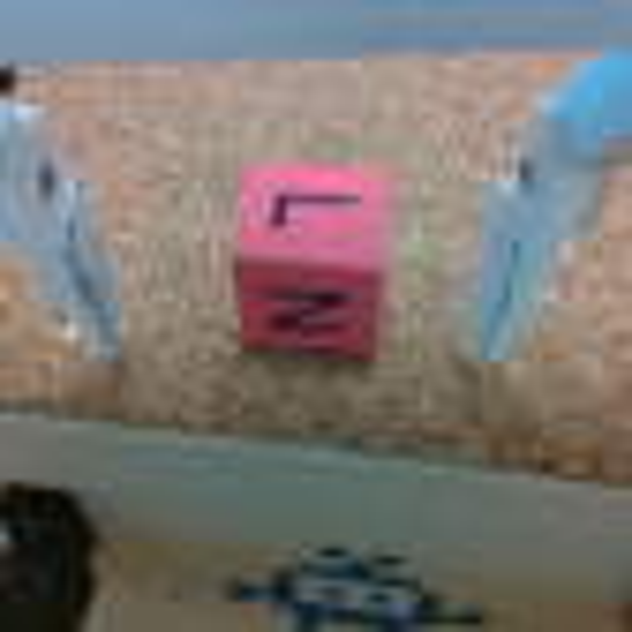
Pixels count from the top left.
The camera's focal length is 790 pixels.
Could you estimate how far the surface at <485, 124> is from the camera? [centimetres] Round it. 27 cm
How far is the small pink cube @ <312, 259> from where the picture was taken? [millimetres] 182 mm
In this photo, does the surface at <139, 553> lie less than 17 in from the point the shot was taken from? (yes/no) yes
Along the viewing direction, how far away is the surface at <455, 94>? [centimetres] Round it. 28 cm
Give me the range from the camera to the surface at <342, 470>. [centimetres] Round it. 20 cm
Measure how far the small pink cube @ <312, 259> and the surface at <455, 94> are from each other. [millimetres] 125 mm
